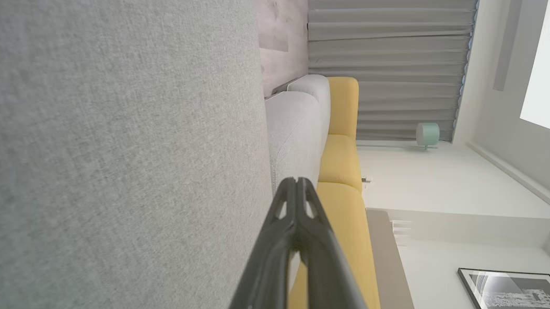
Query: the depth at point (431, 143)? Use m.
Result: Point (431, 143) appears at a camera distance of 3.00 m.
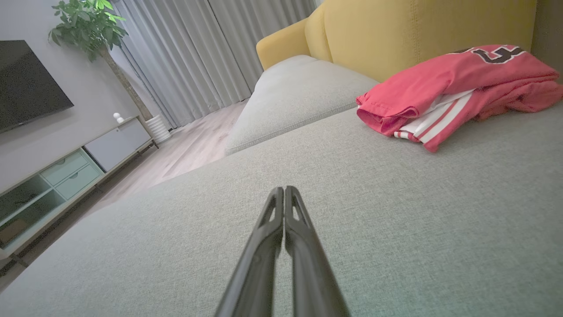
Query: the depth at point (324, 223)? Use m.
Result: Point (324, 223) appears at a camera distance of 0.21 m.
